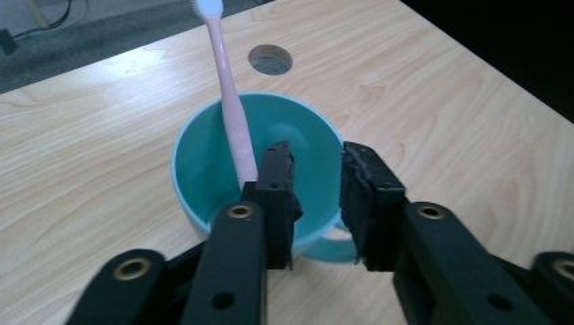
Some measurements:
Query: Point to a toothbrush. Write N/A for anything that's not in the picture.
Result: 230,95
